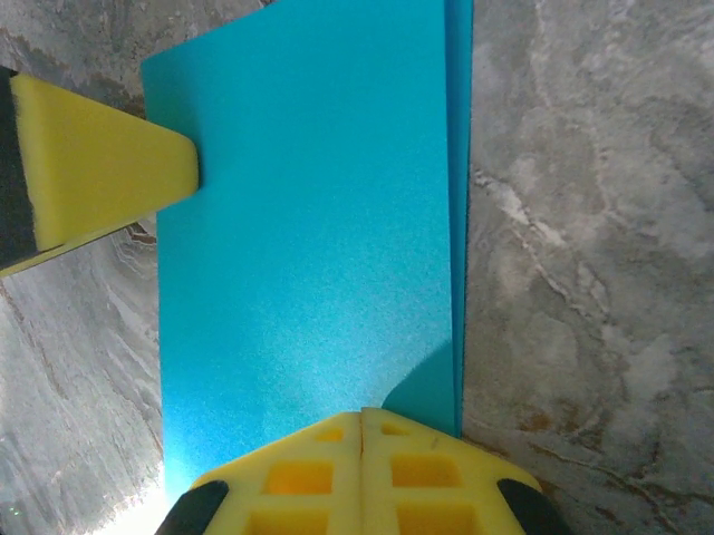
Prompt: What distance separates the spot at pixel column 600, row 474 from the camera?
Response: 68mm

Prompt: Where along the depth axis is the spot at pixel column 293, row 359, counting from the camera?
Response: 101mm

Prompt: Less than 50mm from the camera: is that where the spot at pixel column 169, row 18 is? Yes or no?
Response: no

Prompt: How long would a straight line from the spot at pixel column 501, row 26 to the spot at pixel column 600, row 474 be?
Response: 72mm

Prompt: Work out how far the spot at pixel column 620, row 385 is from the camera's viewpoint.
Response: 64mm

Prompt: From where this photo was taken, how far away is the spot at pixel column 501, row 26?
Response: 67mm

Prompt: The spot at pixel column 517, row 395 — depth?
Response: 74mm

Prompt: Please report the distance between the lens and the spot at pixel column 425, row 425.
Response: 84mm

